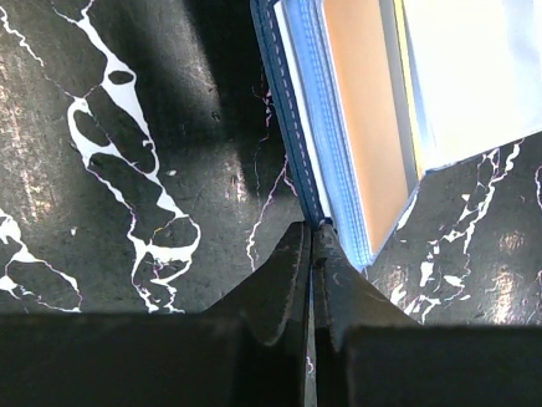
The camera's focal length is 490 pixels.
**What is the distance between the point at (403, 130) and the point at (376, 197), measured point to point in centimeters?**
3.1 centimetres

**Please compare the point at (464, 270) and the point at (403, 130) and say which is nearer to the camera.**
the point at (403, 130)

**Tell me the distance from the camera to the point at (376, 197). Answer in centimeters.**
15.4 centimetres

**How far is the point at (41, 42) away from the point at (6, 1) in centimeters?**
1.4 centimetres

